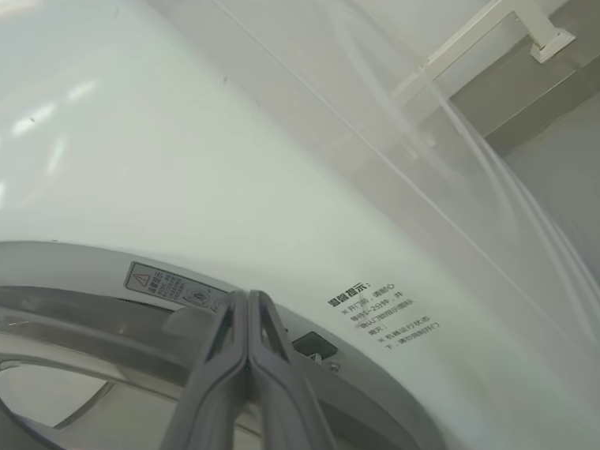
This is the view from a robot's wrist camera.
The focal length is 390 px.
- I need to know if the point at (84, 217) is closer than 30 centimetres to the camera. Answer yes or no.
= yes
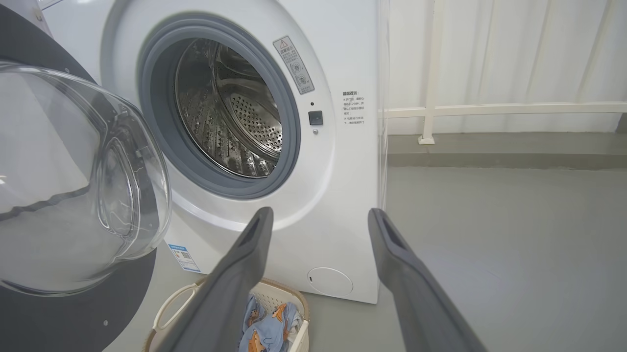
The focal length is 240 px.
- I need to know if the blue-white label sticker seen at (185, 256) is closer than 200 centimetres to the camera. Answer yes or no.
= yes
